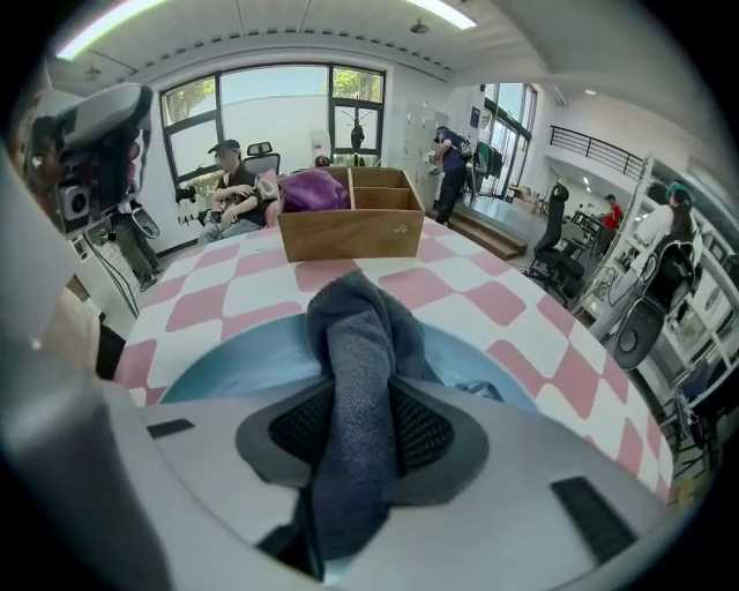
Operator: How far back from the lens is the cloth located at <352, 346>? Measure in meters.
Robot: 0.086m
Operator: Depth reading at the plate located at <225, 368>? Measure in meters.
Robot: 0.098m
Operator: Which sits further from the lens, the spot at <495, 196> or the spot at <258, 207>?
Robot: The spot at <495, 196>
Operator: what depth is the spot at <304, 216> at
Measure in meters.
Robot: 0.200m
